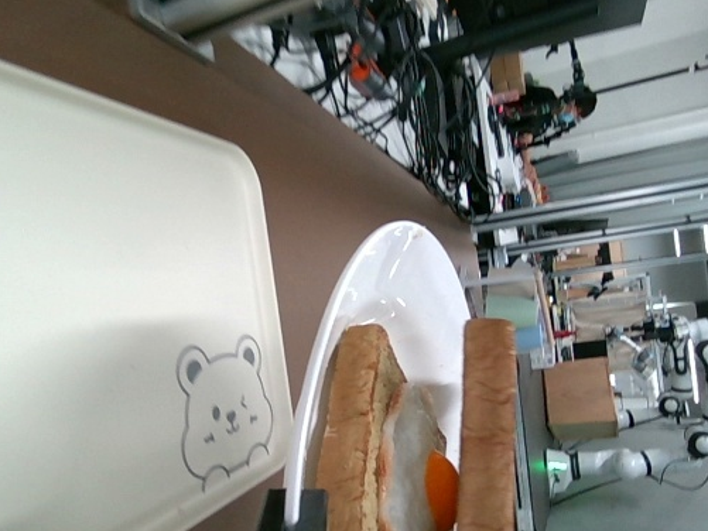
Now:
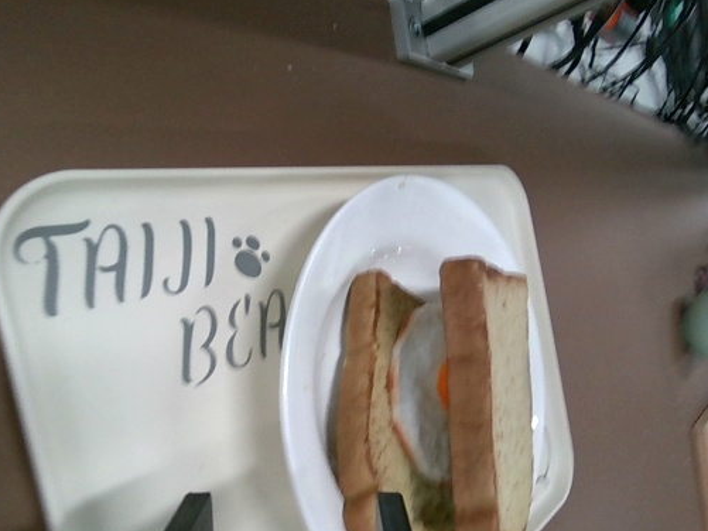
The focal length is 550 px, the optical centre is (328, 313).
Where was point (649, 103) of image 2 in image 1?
[399, 155]
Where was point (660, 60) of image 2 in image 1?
[409, 122]
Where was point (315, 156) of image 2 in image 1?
[12, 62]
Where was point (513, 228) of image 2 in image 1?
[248, 207]
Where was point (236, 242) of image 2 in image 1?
out of view
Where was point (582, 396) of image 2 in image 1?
hidden
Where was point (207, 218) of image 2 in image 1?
out of view
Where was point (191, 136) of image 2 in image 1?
out of view
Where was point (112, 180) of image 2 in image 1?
out of view
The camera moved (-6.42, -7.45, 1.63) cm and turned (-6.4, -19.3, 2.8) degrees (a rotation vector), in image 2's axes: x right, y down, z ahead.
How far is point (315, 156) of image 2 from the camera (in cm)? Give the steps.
In image 1: (12, 62)
Lens distortion: small
Without the rotation = (12, 62) rotated by (6.4, 19.3, -2.8) degrees = (204, 32)
Disparity in y = 32 − 156 = -124 px
Pixels from centre = 32 − 313 = -281 px
Depth = (focal length × move down − pixels from centre × move ahead) / disparity = (550 × (-7.45) − (-281) × 1.63) / (-124) = (-4097.5 − (-458.03)) / (-124) = -3639.47 / (-124) = 29.4 cm
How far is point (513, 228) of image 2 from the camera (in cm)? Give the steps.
In image 1: (248, 207)
Lens distortion: small
Without the rotation = (248, 207) rotated by (6.4, 19.3, -2.8) degrees = (429, 140)
Disparity in y = 140 − 228 = -88 px
Pixels from centre = 140 − 313 = -173 px
Depth = (focal length × move down − pixels from centre × move ahead) / disparity = (550 × (-7.45) − (-173) × 1.63) / (-88) = (-4097.5 − (-281.99)) / (-88) = -3815.51 / (-88) = 43.4 cm
